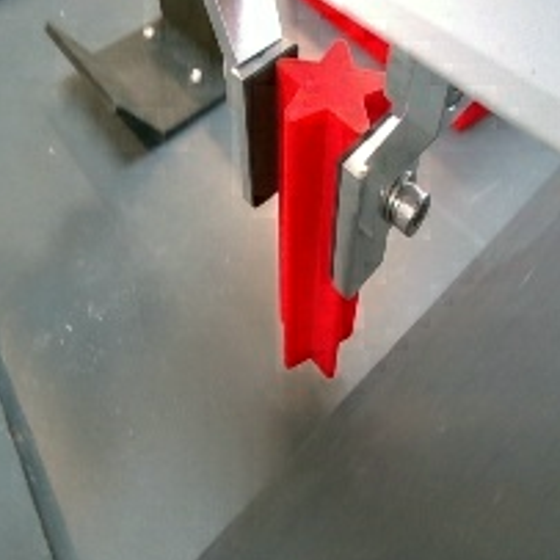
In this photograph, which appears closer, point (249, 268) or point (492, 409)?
point (492, 409)

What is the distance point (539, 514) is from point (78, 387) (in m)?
0.212

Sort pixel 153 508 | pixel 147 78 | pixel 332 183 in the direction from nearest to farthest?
pixel 332 183 → pixel 153 508 → pixel 147 78

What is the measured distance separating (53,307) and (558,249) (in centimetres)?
26.5

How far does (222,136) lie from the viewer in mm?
324

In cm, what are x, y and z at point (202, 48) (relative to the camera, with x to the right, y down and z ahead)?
(-6.4, -14.5, 36.7)

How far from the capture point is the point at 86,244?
0.913ft

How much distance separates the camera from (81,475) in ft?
0.667

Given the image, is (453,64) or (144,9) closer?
(453,64)

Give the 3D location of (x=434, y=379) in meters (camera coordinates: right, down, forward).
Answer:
(0.061, 0.029, 0.167)

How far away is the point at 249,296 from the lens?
24.9 cm

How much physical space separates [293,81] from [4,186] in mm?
275

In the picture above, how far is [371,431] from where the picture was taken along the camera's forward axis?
166 millimetres

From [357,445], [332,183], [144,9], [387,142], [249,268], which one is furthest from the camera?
[144,9]

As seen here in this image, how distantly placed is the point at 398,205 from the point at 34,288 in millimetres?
239

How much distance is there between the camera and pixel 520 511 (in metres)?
0.098

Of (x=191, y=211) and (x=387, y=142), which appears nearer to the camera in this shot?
(x=387, y=142)

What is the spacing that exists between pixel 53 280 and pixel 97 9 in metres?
0.270

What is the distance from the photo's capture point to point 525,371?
135 mm

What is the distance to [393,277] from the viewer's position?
249mm

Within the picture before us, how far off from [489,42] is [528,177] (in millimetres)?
256

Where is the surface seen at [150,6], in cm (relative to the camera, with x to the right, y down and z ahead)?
(-12.8, -20.2, 43.4)

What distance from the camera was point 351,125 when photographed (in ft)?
0.379
